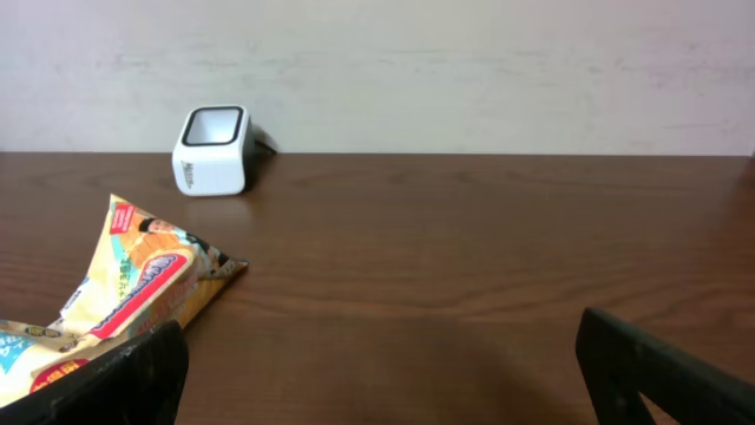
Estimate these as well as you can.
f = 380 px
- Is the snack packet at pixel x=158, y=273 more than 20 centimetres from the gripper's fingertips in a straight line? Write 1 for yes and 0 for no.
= 1
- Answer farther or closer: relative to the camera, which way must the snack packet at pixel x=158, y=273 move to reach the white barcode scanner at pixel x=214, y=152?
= farther
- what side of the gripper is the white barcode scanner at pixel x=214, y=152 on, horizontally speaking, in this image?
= left
